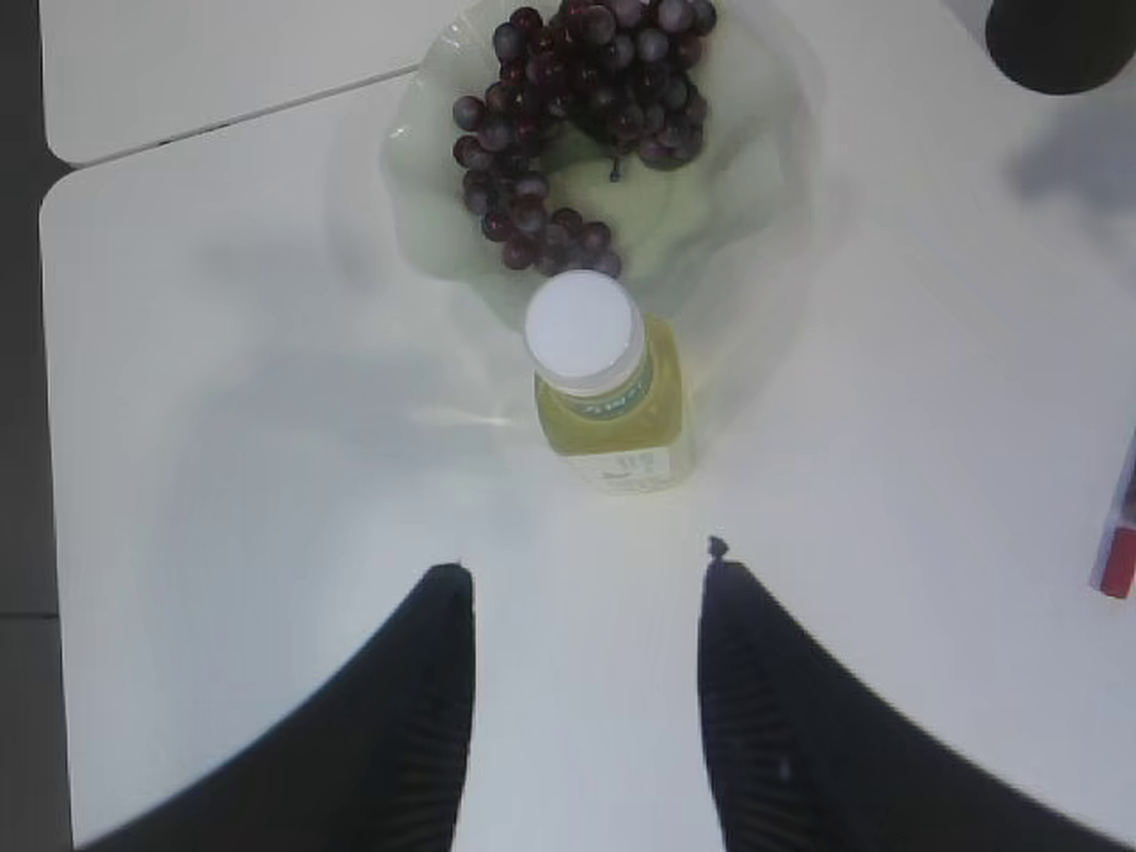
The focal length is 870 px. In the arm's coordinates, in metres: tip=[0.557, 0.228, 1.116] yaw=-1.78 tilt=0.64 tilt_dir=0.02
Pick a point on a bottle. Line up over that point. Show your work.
Bottle: pixel (607, 396)
Where the gripper would land: (685, 628)
Offset right in the picture ~ -0.019 m
Offset up in the picture ~ 0.079 m
Picture right, in the arm's axes = (cos(yaw), sin(yaw)) = (cos(-1.78), sin(-1.78)) = (-0.208, -0.978)
Picture up, in the arm's axes = (-sin(yaw), cos(yaw)) = (0.978, -0.208)
Move = offset right * picture right + offset up * picture up = -0.019 * (-0.208, -0.978) + 0.079 * (0.978, -0.208) = (0.081, 0.002) m
New position = tip + move = (0.557, 0.228) + (0.081, 0.002) = (0.638, 0.230) m
Distance to move = sqrt(0.081**2 + 0.002**2) = 0.081 m
Lined up before moving (within 0.02 m)? 0.081 >= 0.02, so no
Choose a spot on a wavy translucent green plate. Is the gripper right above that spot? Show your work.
Wavy translucent green plate: pixel (746, 178)
Where the gripper would land: (685, 628)
Offset right in the picture ~ 0.039 m
Offset up in the picture ~ 0.235 m
Picture right, in the arm's axes = (cos(yaw), sin(yaw)) = (cos(-1.78), sin(-1.78)) = (-0.208, -0.978)
Picture up, in the arm's axes = (-sin(yaw), cos(yaw)) = (0.978, -0.208)
Move = offset right * picture right + offset up * picture up = 0.039 * (-0.208, -0.978) + 0.235 * (0.978, -0.208) = (0.222, -0.087) m
New position = tip + move = (0.557, 0.228) + (0.222, -0.087) = (0.779, 0.141) m
Distance to move = sqrt(0.222**2 + (-0.087)**2) = 0.238 m
Lined up (within 0.02 m)? 0.238 >= 0.02, so no
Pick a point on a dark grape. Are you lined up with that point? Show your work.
Dark grape: pixel (577, 107)
Where the gripper would land: (685, 628)
Offset right in the picture ~ -0.050 m
Offset up in the picture ~ 0.274 m
Picture right, in the arm's axes = (cos(yaw), sin(yaw)) = (cos(-1.78), sin(-1.78)) = (-0.208, -0.978)
Picture up, in the arm's axes = (-sin(yaw), cos(yaw)) = (0.978, -0.208)
Move = offset right * picture right + offset up * picture up = -0.050 * (-0.208, -0.978) + 0.274 * (0.978, -0.208) = (0.278, -0.008) m
New position = tip + move = (0.557, 0.228) + (0.278, -0.008) = (0.835, 0.220) m
Distance to move = sqrt(0.278**2 + (-0.008)**2) = 0.278 m
Lined up (within 0.02 m)? 0.278 >= 0.02, so no
